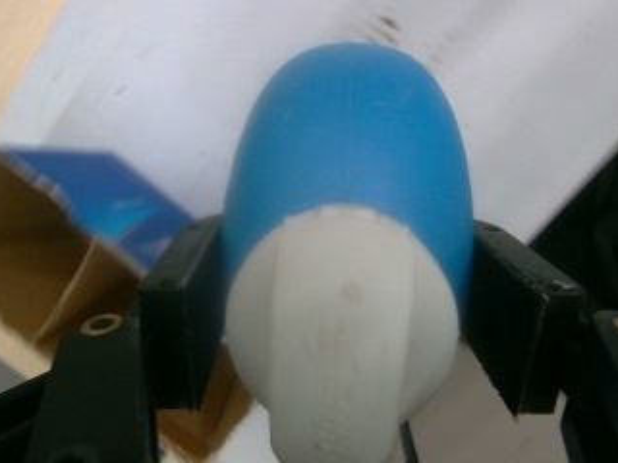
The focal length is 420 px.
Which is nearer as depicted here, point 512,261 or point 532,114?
point 512,261

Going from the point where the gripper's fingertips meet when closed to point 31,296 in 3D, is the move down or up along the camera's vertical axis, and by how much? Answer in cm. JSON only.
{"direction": "down", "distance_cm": 4.3}

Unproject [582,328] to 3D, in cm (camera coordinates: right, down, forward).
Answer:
(4.5, 1.6, 7.0)

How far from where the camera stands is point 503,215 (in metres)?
0.414

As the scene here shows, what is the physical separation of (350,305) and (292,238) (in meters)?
0.014

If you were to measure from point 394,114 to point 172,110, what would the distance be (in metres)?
0.376

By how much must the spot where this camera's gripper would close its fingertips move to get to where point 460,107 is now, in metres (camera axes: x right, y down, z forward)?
(0.136, -0.125, 0.284)

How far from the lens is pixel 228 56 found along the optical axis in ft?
1.309

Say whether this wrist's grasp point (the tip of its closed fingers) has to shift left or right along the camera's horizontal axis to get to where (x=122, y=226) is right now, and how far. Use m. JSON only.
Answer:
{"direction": "left", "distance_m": 0.143}

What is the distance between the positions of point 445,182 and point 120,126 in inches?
16.18

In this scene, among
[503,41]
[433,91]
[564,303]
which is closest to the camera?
[564,303]

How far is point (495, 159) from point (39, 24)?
47.6 cm

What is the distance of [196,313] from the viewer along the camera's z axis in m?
0.075

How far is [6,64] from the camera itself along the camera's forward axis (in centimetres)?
42.8

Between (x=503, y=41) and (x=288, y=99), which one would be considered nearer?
(x=288, y=99)

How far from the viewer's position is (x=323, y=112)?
81 mm

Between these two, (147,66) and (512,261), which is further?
(147,66)

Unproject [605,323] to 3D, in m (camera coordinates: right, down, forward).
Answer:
(0.047, 0.015, 0.067)

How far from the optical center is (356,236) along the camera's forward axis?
6.6 centimetres

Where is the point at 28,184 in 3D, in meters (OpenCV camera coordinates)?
(-0.229, -0.039, 0.333)

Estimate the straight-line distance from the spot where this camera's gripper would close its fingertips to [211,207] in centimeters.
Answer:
33.3

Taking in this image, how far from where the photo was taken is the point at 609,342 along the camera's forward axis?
0.063 metres

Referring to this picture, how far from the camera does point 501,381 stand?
0.082 meters

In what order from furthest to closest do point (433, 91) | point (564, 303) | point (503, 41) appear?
point (503, 41) > point (433, 91) > point (564, 303)

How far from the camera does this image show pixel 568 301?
0.068 meters

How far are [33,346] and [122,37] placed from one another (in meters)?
0.293

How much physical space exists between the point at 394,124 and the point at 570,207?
56.2 cm
